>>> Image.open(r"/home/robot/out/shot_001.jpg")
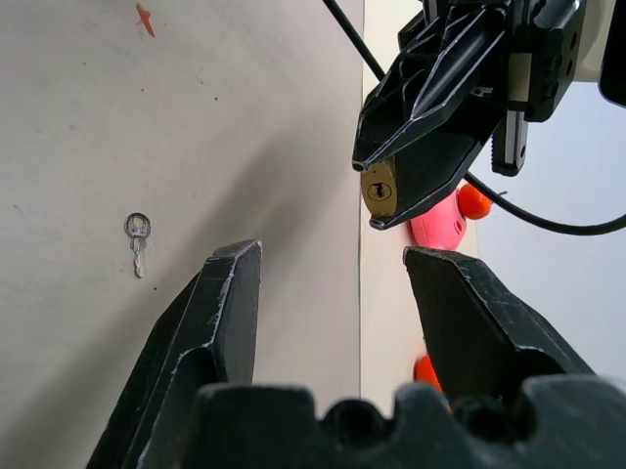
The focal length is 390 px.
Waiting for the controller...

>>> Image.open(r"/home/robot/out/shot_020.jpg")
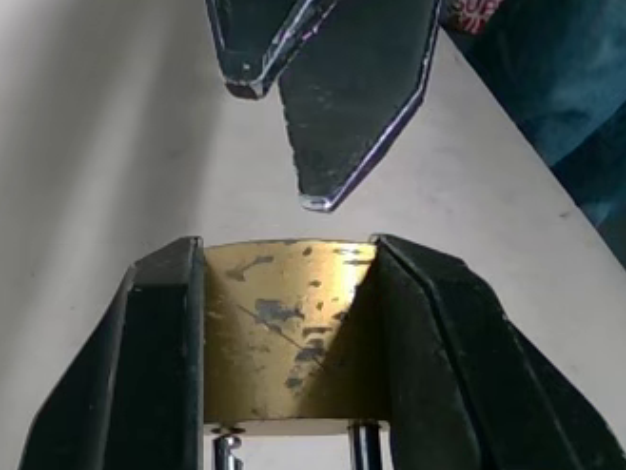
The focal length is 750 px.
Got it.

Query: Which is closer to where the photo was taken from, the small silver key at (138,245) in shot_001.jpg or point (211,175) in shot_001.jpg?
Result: the small silver key at (138,245) in shot_001.jpg
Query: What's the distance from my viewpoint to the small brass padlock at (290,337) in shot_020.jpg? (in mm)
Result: 91 mm
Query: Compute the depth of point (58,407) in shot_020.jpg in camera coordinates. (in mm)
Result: 67 mm
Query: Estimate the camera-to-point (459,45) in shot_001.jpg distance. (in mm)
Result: 108 mm
